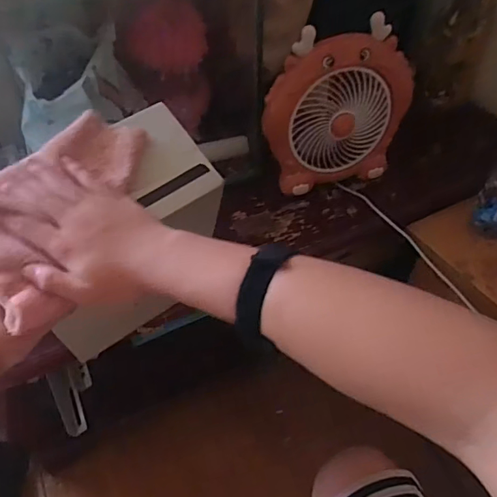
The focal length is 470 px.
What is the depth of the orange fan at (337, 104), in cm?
78.3
